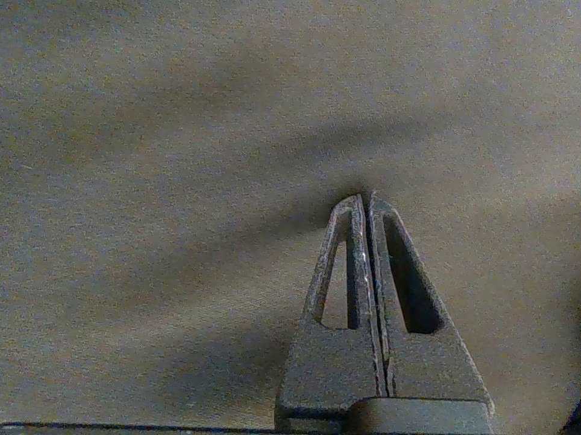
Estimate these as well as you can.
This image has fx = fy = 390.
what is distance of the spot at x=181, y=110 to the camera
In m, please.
Approx. 0.115 metres.
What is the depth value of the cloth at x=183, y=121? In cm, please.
Approx. 11.6 centimetres.
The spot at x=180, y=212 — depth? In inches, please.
Approx. 4.7 inches.
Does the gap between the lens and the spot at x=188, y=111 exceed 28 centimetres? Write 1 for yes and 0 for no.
0
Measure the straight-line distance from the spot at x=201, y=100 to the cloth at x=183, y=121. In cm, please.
Approx. 0.8 centimetres.
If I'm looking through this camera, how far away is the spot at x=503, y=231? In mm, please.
Approx. 166 millimetres.
